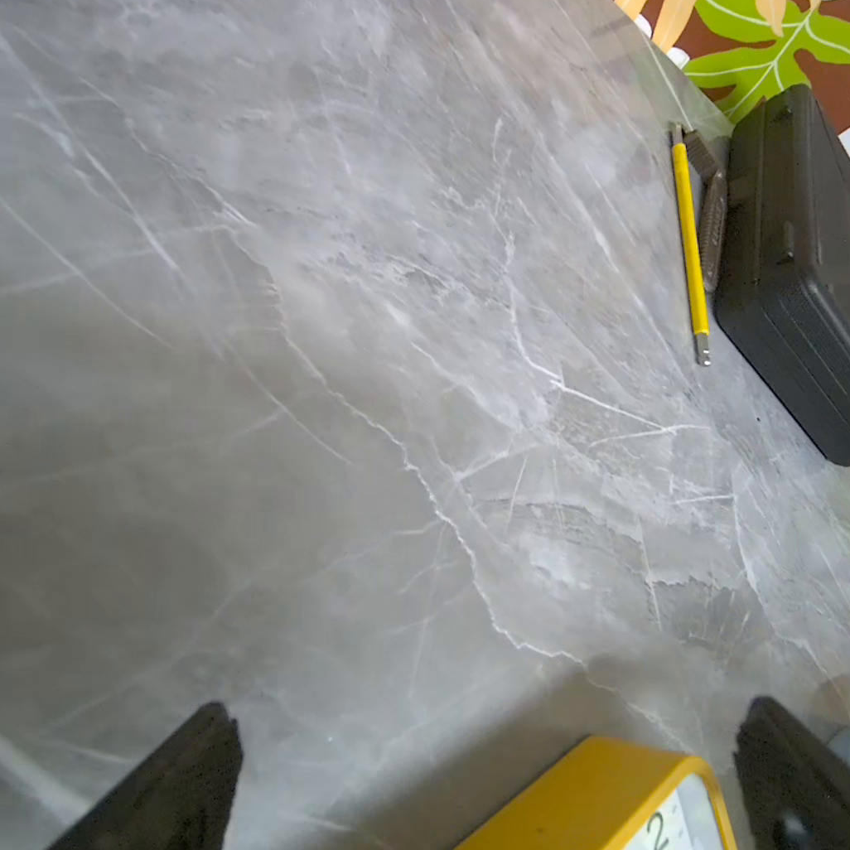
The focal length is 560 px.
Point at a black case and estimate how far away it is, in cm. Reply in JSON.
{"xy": [807, 282], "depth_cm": 33.3}
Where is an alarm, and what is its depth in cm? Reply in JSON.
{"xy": [608, 845], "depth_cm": 15.2}
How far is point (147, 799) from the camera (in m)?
0.072
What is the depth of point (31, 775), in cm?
11.3
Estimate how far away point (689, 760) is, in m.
0.183
